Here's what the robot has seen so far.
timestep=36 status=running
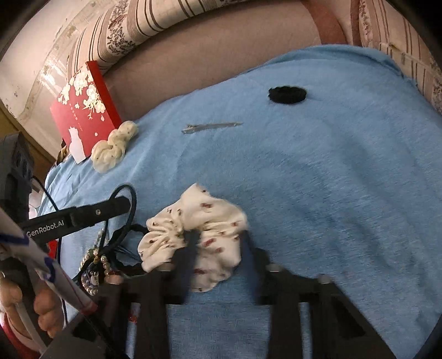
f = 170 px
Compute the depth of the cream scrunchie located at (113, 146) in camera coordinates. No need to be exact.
Approximately 274 mm.

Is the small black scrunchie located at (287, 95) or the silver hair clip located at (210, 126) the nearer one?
Pretty sure it's the small black scrunchie.

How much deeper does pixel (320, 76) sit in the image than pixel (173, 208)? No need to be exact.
Roughly 55 mm.

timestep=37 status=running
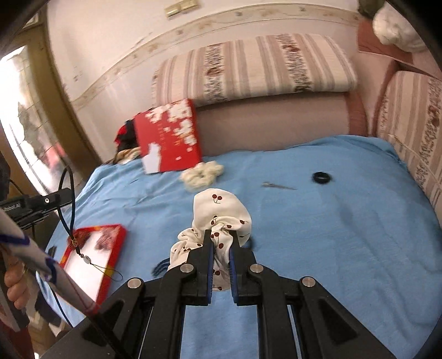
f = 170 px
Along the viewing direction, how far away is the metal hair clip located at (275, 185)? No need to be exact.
It's about 398 mm away.

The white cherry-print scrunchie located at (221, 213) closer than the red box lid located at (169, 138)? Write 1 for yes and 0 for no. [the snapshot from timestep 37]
1

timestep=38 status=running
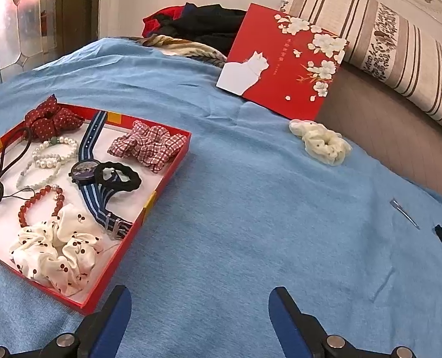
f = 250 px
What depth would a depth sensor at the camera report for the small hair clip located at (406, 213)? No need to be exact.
401 mm, roughly.

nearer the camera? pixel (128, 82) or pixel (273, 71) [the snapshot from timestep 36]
Pixel (273, 71), I think.

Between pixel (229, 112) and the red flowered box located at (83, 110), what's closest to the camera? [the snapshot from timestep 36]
Closer: pixel (229, 112)

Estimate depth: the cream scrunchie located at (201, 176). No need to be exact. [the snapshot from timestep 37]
Its depth is about 476 mm.

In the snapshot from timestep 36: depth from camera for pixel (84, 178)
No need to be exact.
Approximately 327 mm.

